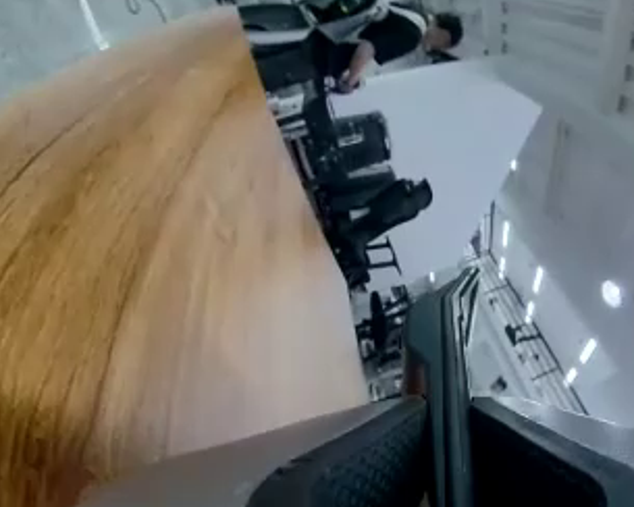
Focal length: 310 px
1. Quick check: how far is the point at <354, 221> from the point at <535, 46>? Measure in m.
Close to 2.530m.
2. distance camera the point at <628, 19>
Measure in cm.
Maybe 101.9cm.
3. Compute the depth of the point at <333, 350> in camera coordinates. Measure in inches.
That's 30.1in.
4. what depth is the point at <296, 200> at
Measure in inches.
33.5in or so.
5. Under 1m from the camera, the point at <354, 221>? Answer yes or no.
no
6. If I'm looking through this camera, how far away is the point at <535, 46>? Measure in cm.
222.2cm or so.
